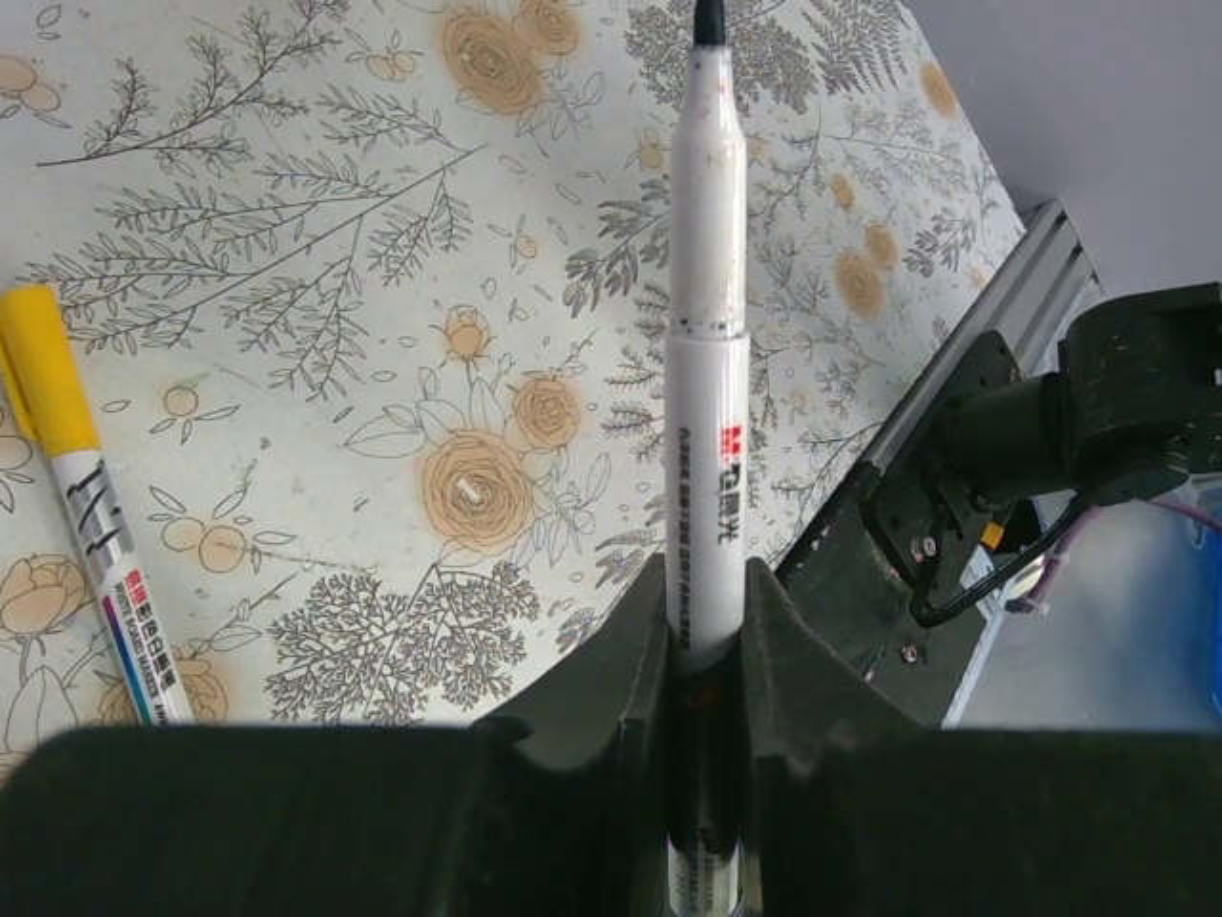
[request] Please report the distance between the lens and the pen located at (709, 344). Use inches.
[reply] About 3.6 in
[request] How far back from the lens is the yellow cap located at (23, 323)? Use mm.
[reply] About 195 mm
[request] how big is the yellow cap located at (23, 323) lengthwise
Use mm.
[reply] About 40 mm
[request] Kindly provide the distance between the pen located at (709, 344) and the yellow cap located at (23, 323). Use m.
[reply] About 0.197 m
